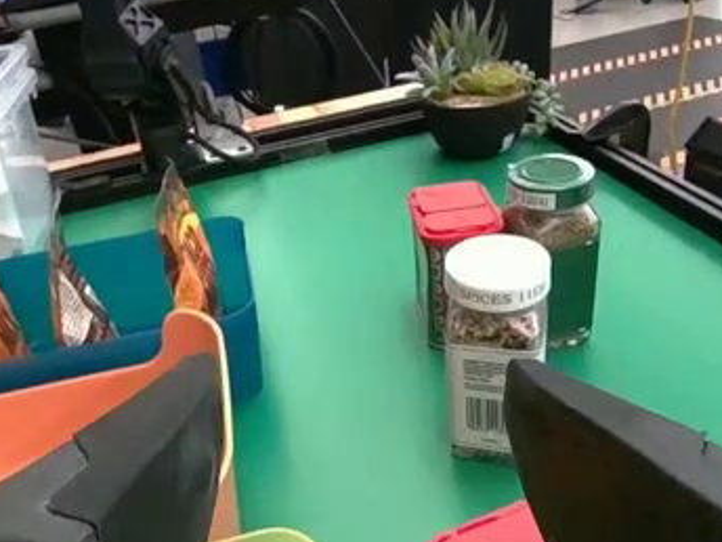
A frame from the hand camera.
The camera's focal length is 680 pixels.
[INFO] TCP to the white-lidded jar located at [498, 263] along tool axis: 7.1 inches
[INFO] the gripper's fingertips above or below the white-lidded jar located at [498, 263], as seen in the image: below
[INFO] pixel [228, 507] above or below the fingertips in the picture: below
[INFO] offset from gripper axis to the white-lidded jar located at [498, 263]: right by 2.9 inches; down by 1.8 inches
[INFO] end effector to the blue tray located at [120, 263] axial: 13.7 inches
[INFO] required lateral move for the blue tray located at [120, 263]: left
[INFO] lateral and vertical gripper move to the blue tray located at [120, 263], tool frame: left by 5.5 inches; down by 4.3 inches
